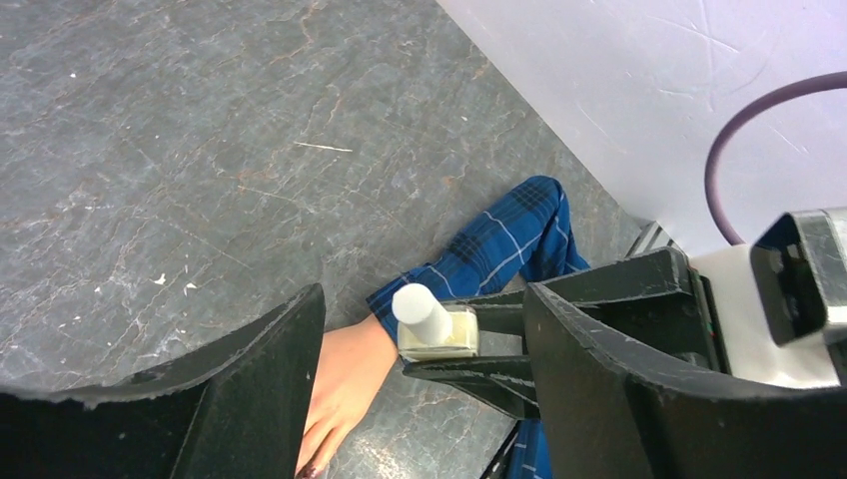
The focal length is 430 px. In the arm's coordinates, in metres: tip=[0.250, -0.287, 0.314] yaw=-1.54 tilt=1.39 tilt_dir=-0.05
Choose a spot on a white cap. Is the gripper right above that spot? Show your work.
White cap: at (419, 311)
Spot straight below the gripper: (415, 302)
Gap right in the picture ≈ 0.002 m
Gap up in the picture ≈ -0.003 m
Picture right, in the arm's axes = (cos(yaw), sin(yaw)) = (cos(-1.54), sin(-1.54)) = (0.031, -1.000)
Picture up, in the arm's axes = (-sin(yaw), cos(yaw)) = (1.000, 0.031)
Move = gap right · picture right + gap up · picture up = 0.002 · (0.031, -1.000) + (-0.003) · (1.000, 0.031) = (-0.003, -0.002) m
Target = tip + move = (0.250, -0.287) + (-0.003, -0.002) = (0.247, -0.289) m
Length of the move = √((-0.003)² + (-0.002)²) = 0.004 m
Lined up (within 0.02 m)? 0.004 < 0.02, so yes
